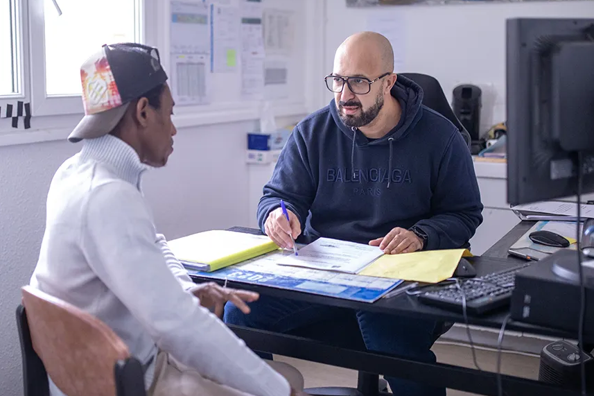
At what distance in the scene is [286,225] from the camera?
193 centimetres

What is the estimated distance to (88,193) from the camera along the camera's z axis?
128 cm

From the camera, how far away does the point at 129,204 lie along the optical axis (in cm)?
127

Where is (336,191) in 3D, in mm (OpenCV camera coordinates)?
(114, -20, 2259)

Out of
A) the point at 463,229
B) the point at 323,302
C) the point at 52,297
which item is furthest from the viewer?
the point at 463,229

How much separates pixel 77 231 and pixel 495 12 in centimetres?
277

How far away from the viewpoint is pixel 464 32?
12.0 ft

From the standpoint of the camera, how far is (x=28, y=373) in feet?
4.54

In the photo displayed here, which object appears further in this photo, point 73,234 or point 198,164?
point 198,164

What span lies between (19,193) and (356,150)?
3.35ft

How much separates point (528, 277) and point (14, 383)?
166cm

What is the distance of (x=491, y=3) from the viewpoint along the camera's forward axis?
3.57m

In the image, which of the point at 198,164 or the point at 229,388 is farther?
the point at 198,164

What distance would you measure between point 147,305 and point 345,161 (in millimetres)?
1127

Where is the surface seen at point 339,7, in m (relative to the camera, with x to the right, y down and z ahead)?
(0.21, -0.96, 3.91)

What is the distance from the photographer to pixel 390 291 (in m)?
1.54

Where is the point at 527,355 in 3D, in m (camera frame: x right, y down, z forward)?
(0.93, 0.64, 3.22)

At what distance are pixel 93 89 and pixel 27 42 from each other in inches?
42.9

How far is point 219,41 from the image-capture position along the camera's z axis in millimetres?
3289

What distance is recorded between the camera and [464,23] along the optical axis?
3.65m

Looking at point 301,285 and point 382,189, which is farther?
point 382,189

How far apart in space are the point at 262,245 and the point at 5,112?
3.08 feet

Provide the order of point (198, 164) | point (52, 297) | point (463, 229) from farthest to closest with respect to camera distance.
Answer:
1. point (198, 164)
2. point (463, 229)
3. point (52, 297)
